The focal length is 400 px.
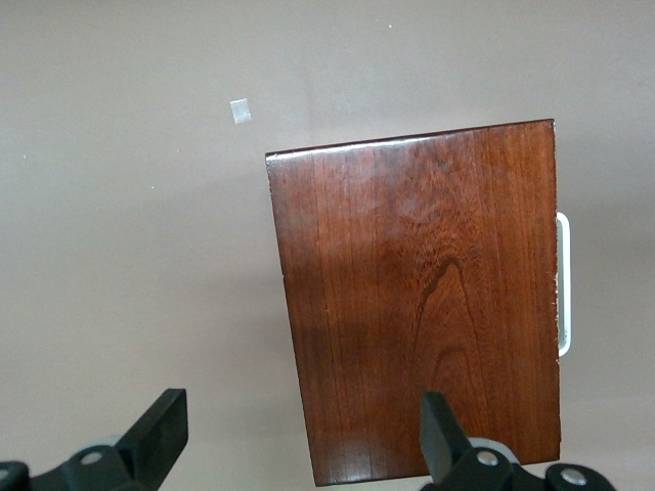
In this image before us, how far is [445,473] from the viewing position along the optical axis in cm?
11.5

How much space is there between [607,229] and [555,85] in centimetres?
22.0

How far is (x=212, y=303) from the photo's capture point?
1.951 feet

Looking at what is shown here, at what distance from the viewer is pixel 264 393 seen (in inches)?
24.43

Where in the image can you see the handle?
(563,287)

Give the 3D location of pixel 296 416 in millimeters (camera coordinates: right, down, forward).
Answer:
(-55, 265, 627)

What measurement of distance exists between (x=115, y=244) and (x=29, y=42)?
0.954ft

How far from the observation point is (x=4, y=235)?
1.898 feet

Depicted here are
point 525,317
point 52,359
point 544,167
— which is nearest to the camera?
point 544,167

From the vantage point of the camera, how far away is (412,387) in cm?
39.1

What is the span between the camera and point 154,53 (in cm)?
53.3

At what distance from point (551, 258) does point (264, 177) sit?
373mm

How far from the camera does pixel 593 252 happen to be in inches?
22.71

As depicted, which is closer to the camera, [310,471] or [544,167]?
[544,167]

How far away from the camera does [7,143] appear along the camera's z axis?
55.5 cm

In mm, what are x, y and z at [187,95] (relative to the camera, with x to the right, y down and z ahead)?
(-196, -212, 542)

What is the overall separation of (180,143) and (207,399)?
391mm

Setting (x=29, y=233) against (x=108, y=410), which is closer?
(x=29, y=233)
